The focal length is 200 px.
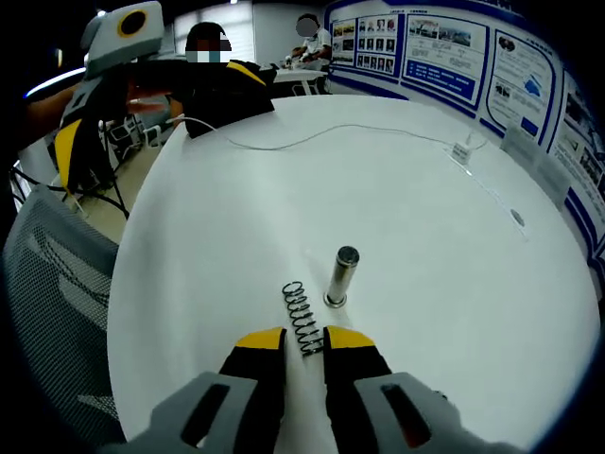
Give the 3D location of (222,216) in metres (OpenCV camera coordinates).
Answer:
(-0.087, -0.019, 0.194)

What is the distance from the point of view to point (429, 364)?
100 mm

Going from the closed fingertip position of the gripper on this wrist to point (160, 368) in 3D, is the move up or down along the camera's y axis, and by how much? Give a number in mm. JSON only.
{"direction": "down", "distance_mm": 40}

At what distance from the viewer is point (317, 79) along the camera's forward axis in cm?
180.6

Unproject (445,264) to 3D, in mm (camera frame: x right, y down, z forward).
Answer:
(132, 28, 153)

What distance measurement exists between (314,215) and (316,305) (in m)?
0.09

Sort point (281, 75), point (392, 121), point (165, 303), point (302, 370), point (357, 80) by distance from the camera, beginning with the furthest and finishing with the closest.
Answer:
1. point (357, 80)
2. point (281, 75)
3. point (392, 121)
4. point (165, 303)
5. point (302, 370)

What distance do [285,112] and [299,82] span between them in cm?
186.4

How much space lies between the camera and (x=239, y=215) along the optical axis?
19.5 cm

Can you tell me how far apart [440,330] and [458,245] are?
9.9cm

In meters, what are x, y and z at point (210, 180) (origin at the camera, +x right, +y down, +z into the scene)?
(-0.129, -0.073, 0.240)

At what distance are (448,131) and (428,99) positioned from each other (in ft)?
6.67

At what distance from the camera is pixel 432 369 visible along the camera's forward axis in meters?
0.10

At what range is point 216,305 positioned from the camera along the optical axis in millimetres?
134

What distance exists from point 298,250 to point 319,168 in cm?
12.9

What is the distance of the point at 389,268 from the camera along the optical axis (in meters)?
0.15

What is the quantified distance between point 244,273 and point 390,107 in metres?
0.68

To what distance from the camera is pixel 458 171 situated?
0.879ft

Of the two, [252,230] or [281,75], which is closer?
[252,230]

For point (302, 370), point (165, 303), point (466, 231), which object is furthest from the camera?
point (466, 231)

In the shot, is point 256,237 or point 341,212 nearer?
point 256,237

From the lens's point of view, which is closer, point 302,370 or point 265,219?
point 302,370

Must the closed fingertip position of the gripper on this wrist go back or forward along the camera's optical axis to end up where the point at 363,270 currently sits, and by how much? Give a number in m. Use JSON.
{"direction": "forward", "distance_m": 0.028}

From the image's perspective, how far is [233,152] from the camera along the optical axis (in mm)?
288

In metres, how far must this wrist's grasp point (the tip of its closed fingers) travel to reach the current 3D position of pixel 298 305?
0.02

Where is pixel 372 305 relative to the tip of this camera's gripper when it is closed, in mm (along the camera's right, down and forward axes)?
(45, -10, 9)

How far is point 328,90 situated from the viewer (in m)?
3.68
